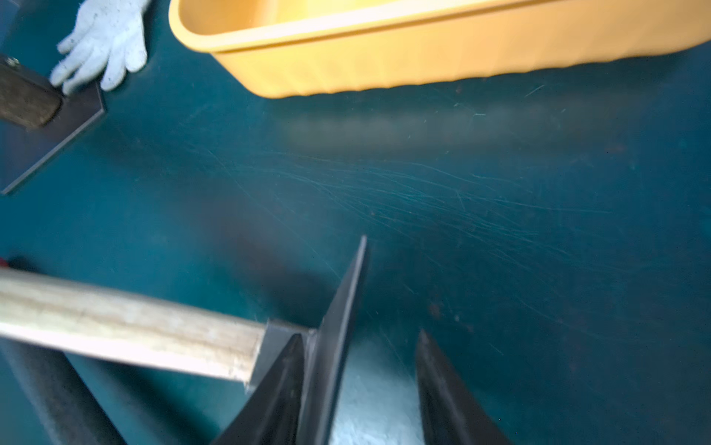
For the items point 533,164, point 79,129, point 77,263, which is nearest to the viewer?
point 533,164

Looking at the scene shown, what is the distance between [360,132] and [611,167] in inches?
6.19

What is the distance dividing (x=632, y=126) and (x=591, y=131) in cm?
2.1

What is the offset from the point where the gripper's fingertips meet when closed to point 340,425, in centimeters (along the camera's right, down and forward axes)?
(-0.8, 5.9, 4.5)

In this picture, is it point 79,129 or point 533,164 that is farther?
point 79,129

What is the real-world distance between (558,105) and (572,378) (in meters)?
0.150

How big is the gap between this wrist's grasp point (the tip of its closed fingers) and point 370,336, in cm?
5.8

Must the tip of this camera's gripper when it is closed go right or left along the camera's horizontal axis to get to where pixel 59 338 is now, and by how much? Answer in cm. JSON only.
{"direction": "left", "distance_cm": 12.2}

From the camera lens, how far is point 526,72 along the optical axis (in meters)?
0.174

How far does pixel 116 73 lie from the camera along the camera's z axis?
0.288 metres

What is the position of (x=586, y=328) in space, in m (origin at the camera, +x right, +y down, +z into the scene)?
(0.119, 0.054, 0.127)

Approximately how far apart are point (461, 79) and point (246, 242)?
196 mm

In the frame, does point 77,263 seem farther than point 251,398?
Yes

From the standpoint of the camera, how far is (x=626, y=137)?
0.148 m

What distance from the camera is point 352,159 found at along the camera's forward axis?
0.188 m

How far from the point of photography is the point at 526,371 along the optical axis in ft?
0.419

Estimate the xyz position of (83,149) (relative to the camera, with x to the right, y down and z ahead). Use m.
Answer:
(-0.294, -0.067, 0.270)

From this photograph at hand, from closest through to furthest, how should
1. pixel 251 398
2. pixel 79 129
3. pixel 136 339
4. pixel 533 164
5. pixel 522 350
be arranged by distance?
pixel 251 398 < pixel 136 339 < pixel 522 350 < pixel 533 164 < pixel 79 129

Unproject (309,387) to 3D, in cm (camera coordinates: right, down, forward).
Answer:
(-1.6, 5.6, 8.7)

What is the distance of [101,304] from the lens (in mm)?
109

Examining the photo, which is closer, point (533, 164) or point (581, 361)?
point (581, 361)

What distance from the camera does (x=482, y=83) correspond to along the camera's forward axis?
18.0 centimetres

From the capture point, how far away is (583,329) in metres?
0.127

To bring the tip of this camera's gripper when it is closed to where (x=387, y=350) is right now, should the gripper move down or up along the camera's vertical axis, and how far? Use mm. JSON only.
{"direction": "down", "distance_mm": 22}

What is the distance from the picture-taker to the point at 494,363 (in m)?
0.132

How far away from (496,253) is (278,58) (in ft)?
0.583
